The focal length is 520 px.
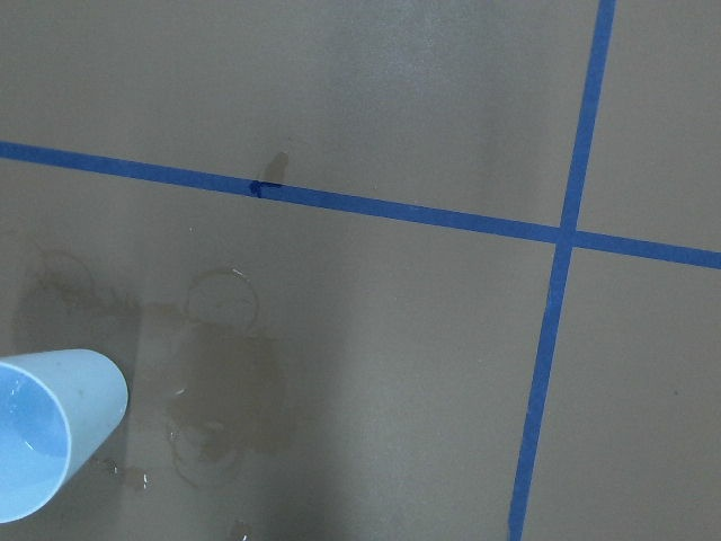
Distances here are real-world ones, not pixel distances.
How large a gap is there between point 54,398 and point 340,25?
25.4cm

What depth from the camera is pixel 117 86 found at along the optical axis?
31.3cm

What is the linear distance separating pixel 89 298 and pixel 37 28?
0.166 meters

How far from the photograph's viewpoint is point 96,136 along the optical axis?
12.40 inches

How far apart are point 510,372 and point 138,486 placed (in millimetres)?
243

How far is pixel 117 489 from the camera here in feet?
1.068

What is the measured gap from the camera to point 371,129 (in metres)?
0.314

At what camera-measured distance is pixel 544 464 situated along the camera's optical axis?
0.324 meters

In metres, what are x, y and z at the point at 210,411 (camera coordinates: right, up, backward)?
(-0.094, -0.089, -0.323)

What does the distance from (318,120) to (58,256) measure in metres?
0.180

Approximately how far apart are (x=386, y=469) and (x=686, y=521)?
0.629 ft

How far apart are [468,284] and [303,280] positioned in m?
0.101

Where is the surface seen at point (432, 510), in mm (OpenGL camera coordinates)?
(45, -151, -325)

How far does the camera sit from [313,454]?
12.75 inches

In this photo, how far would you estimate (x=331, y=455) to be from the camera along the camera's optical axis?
1.063 feet

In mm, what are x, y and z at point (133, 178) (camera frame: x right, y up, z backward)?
(-138, 55, -316)

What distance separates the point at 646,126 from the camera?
0.313 meters

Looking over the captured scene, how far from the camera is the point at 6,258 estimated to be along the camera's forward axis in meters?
0.319
